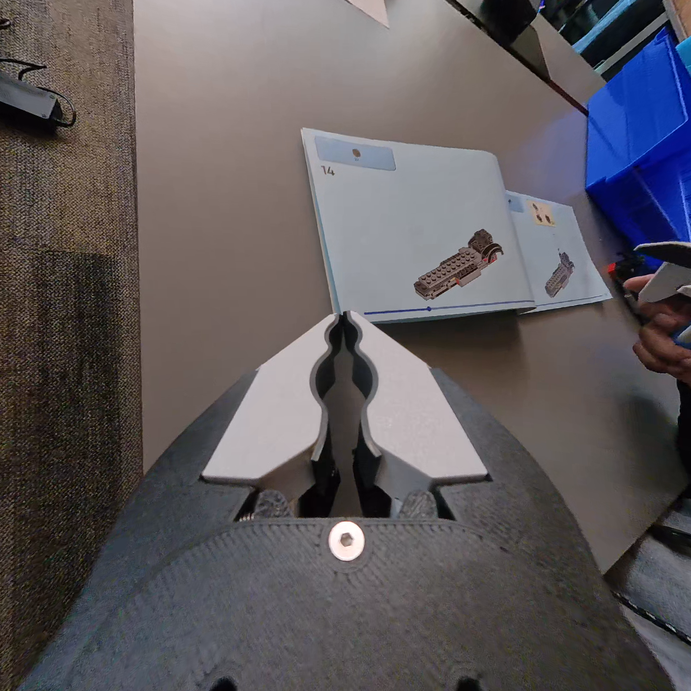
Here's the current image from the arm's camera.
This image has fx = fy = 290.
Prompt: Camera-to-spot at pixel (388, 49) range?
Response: 24.3 centimeters

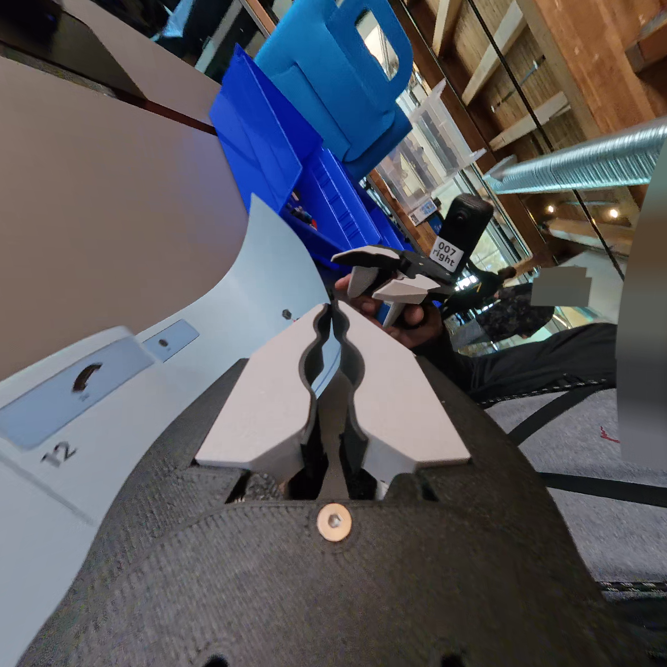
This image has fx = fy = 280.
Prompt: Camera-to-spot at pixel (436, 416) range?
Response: 7.5 centimeters

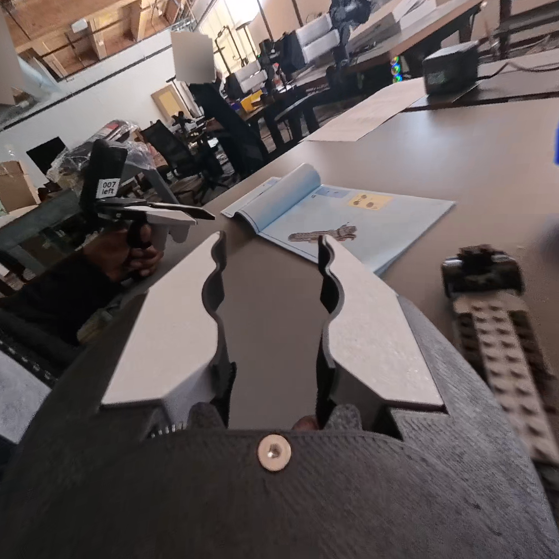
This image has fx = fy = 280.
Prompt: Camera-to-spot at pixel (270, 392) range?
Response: 20.3 centimeters

